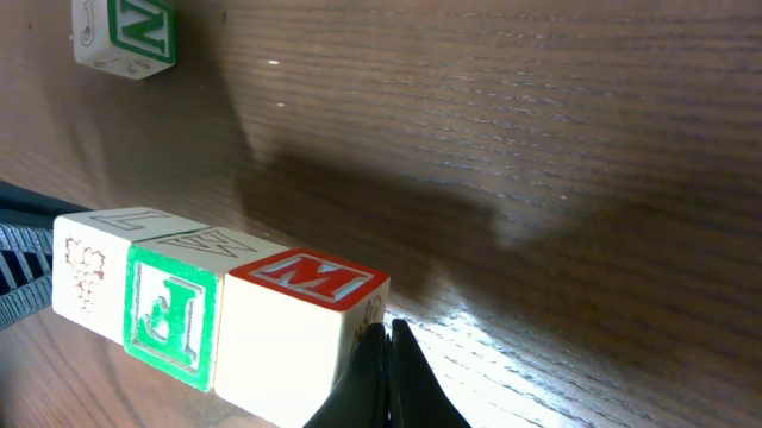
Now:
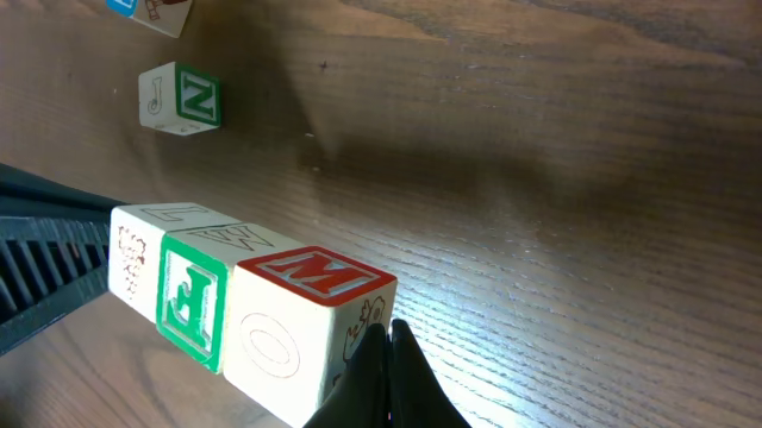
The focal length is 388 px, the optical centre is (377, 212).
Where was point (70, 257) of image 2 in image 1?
moved
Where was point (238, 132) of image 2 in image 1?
[194, 69]
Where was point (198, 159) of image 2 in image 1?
[153, 108]
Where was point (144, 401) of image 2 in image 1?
[108, 391]
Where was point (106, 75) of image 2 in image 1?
[63, 21]
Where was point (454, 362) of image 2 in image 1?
[455, 355]
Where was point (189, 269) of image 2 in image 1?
moved
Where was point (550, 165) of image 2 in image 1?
[597, 63]
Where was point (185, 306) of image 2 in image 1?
moved
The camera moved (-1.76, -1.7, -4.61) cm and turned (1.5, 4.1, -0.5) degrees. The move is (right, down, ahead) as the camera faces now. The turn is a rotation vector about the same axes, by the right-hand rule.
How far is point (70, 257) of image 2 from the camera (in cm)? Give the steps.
Same point in image 1: it moved, so can't triangulate
Estimated depth ≈ 12.9 cm
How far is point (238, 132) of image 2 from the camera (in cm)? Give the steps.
Same point in image 1: (194, 69)
Lens distortion: small
Without the rotation = (194, 69) rotated by (-1.5, -4.1, 0.5) degrees = (162, 74)
Shift in x = 162 − 238 = -76 px
Pixels from centre = 162 − 377 = -215 px
Depth = (focal length × move right − pixels from centre × move ahead) ÷ shift = (388 × (-1.76) − (-215) × (-4.61)) ÷ (-76) = (-682.88 − 991.15) ÷ (-76) = -1674.03 ÷ (-76) = 22.0 cm
